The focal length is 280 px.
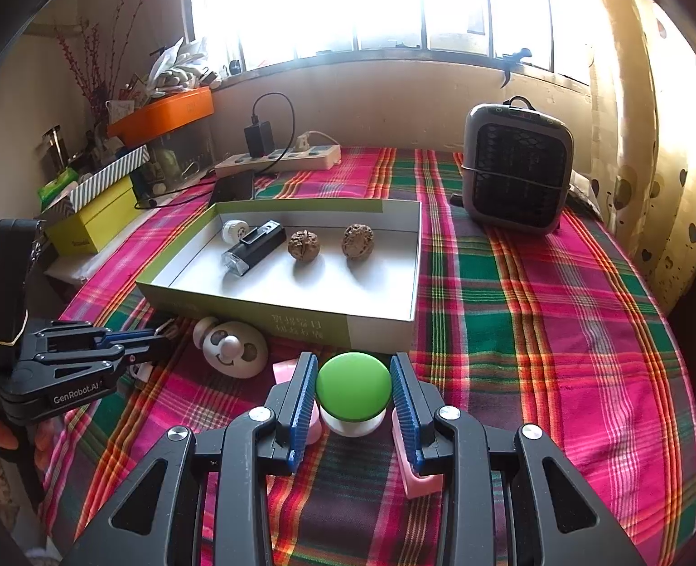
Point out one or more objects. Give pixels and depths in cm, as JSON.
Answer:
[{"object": "green-topped button", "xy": [355, 387], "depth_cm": 10.8}]

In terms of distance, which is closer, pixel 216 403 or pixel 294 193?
pixel 216 403

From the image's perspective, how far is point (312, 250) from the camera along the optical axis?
243mm

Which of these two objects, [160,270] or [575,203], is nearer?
[160,270]

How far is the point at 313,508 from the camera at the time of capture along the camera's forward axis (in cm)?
10.6

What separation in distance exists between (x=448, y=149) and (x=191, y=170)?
0.592 m

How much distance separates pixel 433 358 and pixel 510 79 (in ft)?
1.860

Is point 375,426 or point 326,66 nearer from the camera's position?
point 375,426

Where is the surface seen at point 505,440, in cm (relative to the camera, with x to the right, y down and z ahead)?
(4.9, 4.8, 6.6)

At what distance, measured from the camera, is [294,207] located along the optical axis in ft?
0.936

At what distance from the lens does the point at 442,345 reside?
0.175 meters

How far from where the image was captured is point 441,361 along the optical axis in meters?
0.165

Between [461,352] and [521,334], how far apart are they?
0.167 feet

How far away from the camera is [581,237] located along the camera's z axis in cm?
25.6

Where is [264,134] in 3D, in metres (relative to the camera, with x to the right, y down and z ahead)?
(-0.158, -0.283, 0.461)

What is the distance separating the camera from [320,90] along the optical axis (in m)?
0.500

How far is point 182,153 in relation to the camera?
1.700ft

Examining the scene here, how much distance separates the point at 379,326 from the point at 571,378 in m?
0.141
